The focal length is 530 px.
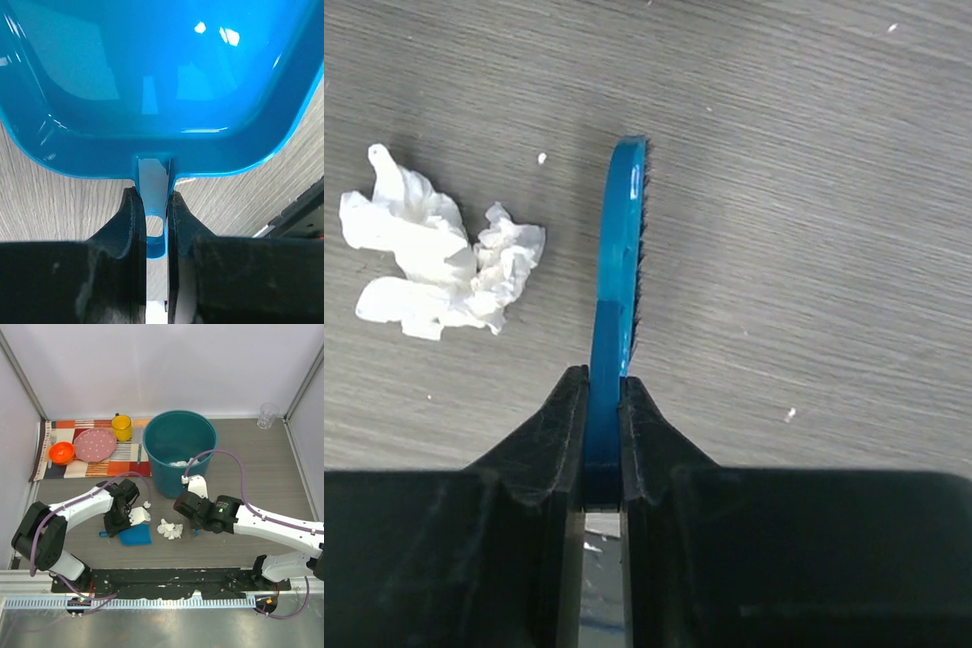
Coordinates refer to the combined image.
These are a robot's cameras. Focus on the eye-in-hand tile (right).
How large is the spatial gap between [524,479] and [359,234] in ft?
0.665

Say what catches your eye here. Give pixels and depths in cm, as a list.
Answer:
- blue hand brush [621, 243]: 15.1 cm

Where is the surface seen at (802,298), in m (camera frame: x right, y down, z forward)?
(0.079, -0.013, 0.277)

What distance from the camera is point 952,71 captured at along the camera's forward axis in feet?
0.841

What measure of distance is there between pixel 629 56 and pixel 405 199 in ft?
0.393

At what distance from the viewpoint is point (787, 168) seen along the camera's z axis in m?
0.260

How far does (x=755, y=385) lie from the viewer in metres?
0.286

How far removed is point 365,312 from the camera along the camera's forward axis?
8.84 inches

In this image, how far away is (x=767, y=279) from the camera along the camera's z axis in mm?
272

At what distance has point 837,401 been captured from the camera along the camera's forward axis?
29.3 cm

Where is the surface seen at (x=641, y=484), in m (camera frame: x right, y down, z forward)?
(-0.001, 0.022, 0.074)

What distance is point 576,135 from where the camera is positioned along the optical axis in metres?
0.246

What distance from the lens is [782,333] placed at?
0.280 m

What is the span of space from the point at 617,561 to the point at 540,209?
203mm

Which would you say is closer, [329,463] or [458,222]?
[458,222]

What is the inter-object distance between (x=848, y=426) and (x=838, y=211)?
117 mm

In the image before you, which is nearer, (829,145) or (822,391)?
(829,145)

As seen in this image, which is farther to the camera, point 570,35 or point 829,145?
point 829,145
